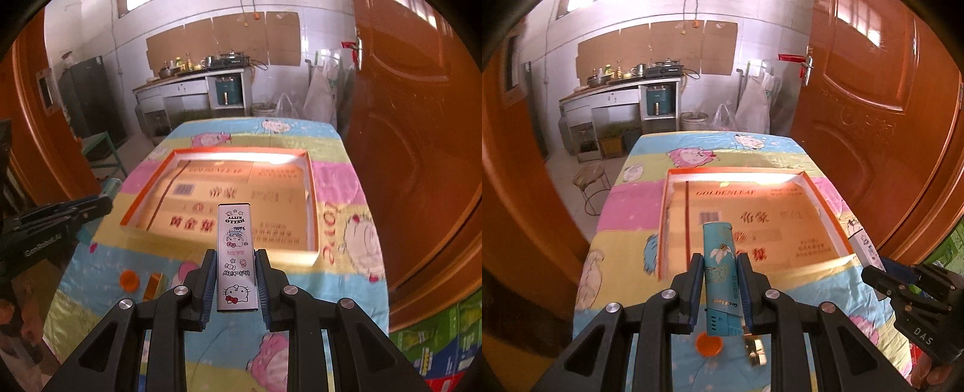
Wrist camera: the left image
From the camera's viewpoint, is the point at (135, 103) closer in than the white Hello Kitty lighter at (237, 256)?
no
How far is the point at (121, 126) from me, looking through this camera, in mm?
2254 millimeters from the camera.
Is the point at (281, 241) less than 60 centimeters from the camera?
yes
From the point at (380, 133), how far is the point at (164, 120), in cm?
My estimate is 199.0 centimeters.
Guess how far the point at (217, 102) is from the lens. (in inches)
Close to 62.7 inches.
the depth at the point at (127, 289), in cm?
I'd say 21.0 centimeters.
